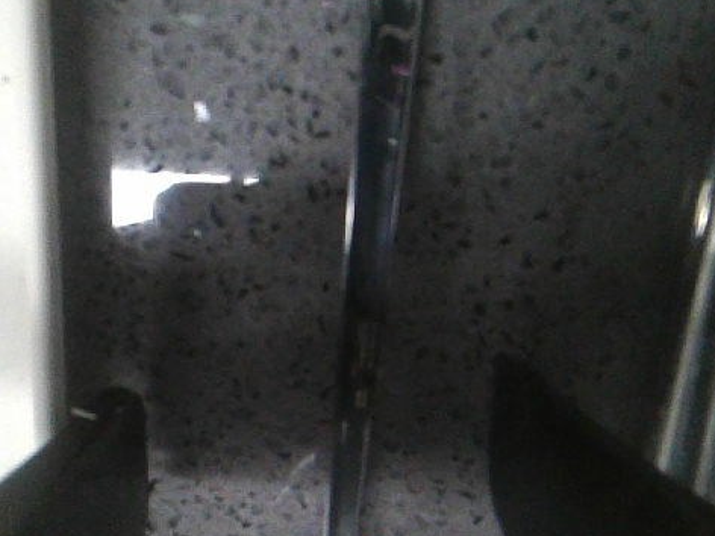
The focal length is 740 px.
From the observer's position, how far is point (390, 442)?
0.13 metres

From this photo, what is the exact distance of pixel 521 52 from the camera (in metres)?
0.11

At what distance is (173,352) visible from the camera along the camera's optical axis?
0.13 metres

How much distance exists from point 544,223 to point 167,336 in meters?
0.07

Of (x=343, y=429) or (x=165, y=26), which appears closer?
(x=165, y=26)

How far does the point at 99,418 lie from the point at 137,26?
0.190ft

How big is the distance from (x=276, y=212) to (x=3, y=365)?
0.178 feet

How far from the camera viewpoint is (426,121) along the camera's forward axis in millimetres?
116

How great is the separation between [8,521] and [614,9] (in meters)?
0.10

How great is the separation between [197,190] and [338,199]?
0.02 meters

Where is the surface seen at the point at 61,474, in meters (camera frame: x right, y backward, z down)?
(-0.034, -0.086, 0.024)

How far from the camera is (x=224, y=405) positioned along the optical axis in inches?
5.14

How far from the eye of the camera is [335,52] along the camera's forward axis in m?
0.11

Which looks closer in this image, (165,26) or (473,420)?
(165,26)

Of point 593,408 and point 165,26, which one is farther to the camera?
point 593,408

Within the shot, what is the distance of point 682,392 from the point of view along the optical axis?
130mm

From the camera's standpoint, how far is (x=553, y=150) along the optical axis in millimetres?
117

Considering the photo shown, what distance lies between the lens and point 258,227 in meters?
0.12

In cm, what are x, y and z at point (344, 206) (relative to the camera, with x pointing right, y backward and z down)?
(-0.2, -12.0, -1.0)

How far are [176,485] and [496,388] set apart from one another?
0.06 m

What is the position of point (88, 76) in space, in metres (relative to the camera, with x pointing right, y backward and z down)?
(-0.042, -0.112, -0.030)
